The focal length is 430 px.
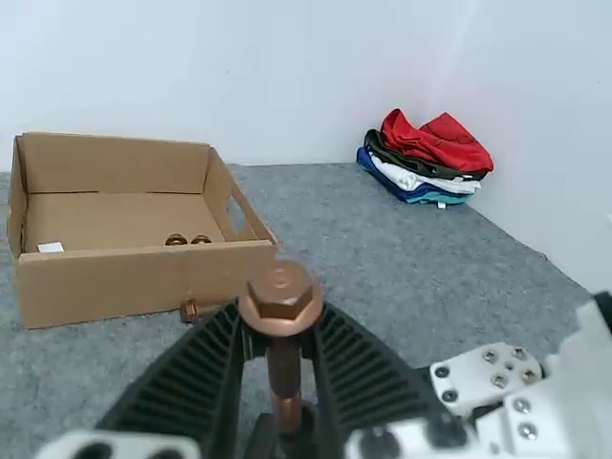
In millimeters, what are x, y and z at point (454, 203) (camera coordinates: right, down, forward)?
(259, -46, 744)

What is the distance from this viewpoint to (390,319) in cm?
44.4

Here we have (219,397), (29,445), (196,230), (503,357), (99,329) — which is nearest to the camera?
(219,397)

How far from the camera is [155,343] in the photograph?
334 mm

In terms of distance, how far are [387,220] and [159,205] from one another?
31.9 cm

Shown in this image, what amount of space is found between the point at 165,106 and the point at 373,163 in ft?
1.154

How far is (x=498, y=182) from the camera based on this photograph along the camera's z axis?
722 millimetres

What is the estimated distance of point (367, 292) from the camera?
47.0 centimetres

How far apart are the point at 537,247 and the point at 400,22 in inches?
16.08

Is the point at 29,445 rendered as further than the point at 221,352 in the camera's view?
Yes

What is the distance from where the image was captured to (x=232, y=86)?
0.561 m

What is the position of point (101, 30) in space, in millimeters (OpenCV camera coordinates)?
(-208, -205, 445)

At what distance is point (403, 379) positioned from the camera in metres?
0.090

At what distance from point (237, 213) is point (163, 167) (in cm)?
9.6

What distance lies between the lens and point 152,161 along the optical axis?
47.3 cm

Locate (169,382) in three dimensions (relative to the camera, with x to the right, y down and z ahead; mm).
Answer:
(-28, 32, 91)

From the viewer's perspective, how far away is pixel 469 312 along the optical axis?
498 mm

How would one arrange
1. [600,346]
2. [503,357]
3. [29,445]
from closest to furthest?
1. [600,346]
2. [503,357]
3. [29,445]

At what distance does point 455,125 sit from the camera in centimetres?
76.9

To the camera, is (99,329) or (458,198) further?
(458,198)

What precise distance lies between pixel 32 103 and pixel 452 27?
2.069 feet

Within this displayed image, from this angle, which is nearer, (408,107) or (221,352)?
(221,352)

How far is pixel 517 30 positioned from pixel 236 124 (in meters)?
0.452
